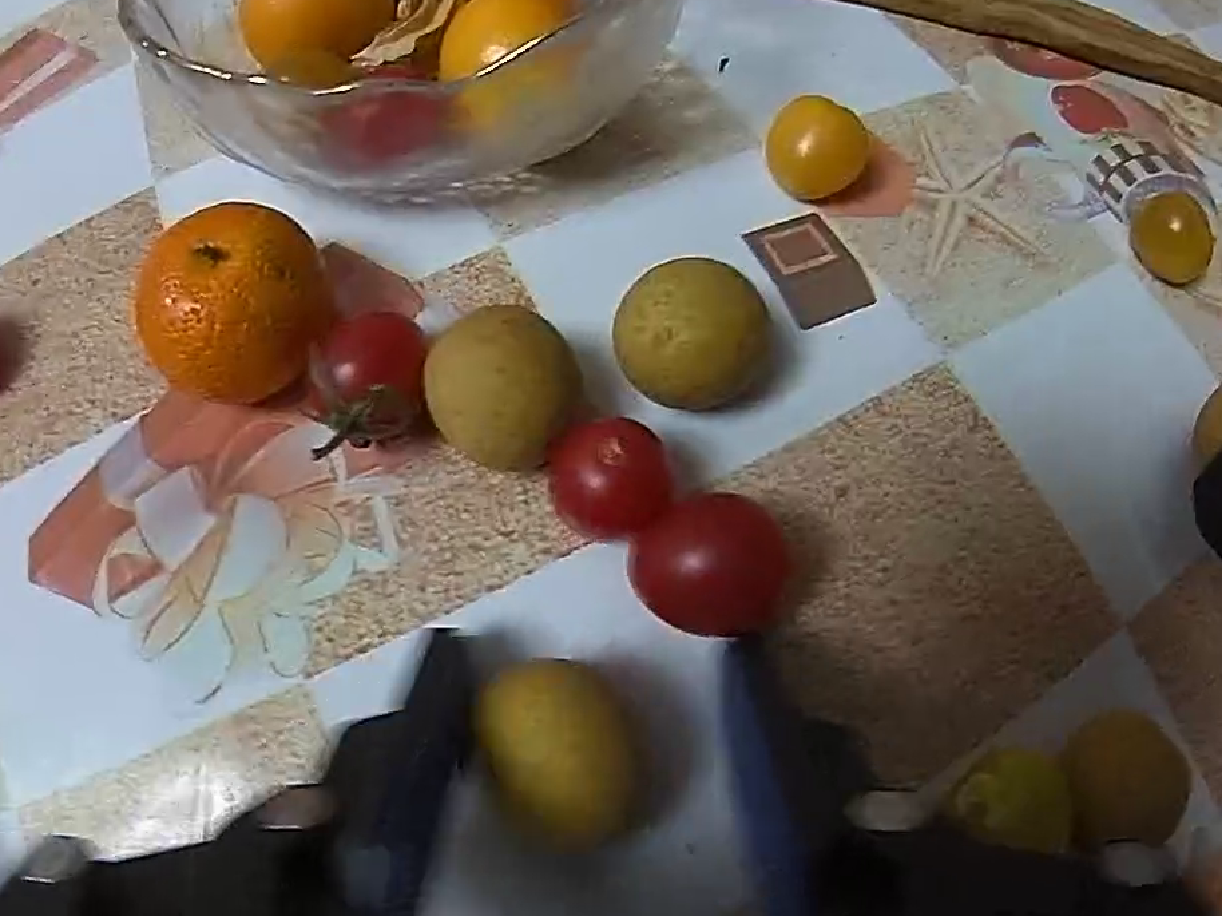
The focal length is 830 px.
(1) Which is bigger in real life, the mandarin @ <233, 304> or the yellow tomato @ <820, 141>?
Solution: The mandarin
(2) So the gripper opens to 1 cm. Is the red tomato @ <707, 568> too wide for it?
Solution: Yes
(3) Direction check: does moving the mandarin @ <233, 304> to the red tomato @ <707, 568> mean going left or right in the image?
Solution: Right
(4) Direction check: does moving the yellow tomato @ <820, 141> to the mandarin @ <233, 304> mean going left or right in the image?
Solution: Left
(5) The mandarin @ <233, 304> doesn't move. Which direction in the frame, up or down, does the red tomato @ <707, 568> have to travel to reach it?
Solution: Up
